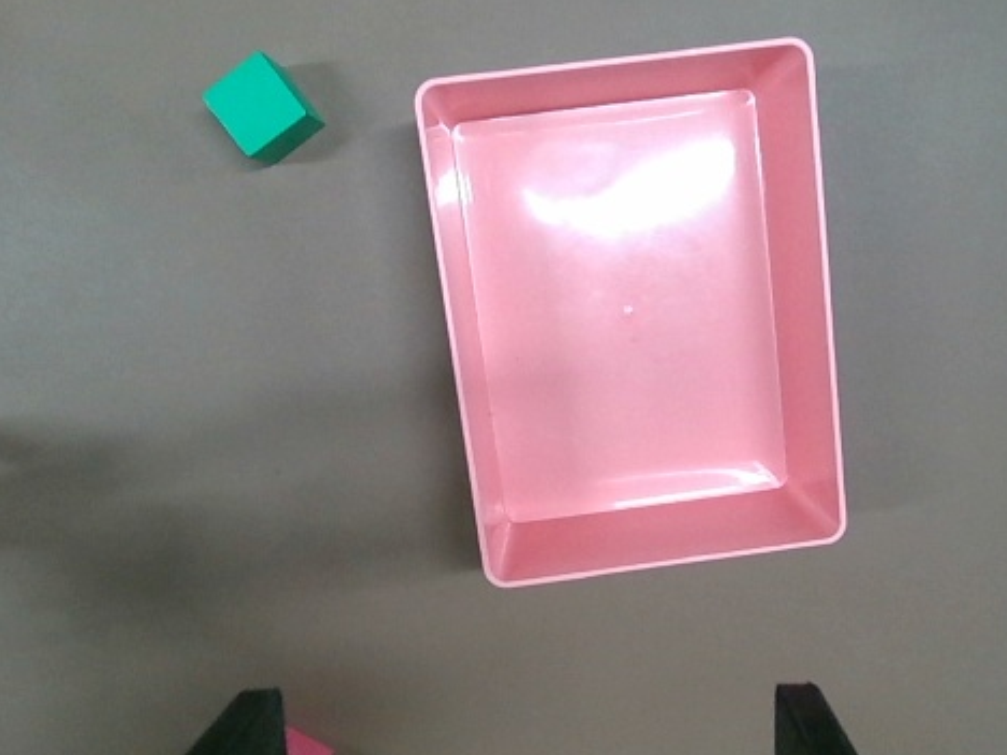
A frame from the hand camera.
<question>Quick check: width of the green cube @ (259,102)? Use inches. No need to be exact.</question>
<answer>2</answer>
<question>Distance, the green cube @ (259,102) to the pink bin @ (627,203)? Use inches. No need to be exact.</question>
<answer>10</answer>
